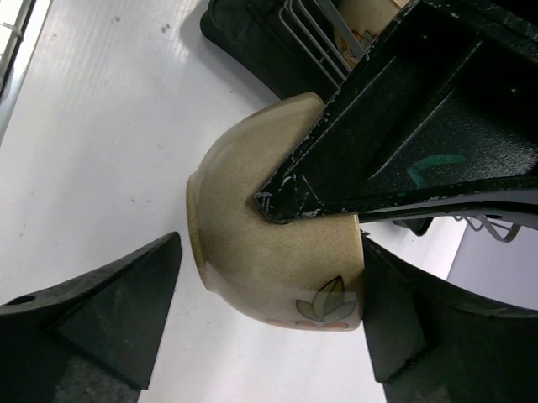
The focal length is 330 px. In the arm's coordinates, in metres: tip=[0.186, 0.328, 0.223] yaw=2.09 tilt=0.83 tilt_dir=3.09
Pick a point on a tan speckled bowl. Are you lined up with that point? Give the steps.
Tan speckled bowl: at (292, 276)
Where the gripper would land if lowered straight down: (263, 241)
Offset right in the picture ~ -0.005 m (measured parallel to the ground, though from here the point appears right of the landing spot)
Offset up in the picture ~ -0.003 m
Picture right, in the arm's axes = (cos(yaw), sin(yaw)) = (cos(2.09), sin(2.09)) = (-0.496, 0.868)
Picture up, in the arm's axes = (-sin(yaw), cos(yaw)) = (-0.868, -0.496)
Move = offset right * picture right + offset up * picture up = -0.005 * (-0.496, 0.868) + (-0.003) * (-0.868, -0.496) = (0.005, -0.003) m
Target = tip + move = (0.186, 0.328) + (0.005, -0.003) = (0.191, 0.325) m
Length of the move = sqrt(0.005**2 + (-0.003)**2) = 0.006 m
Lined up (within 0.02 m)? 0.006 < 0.02, so yes
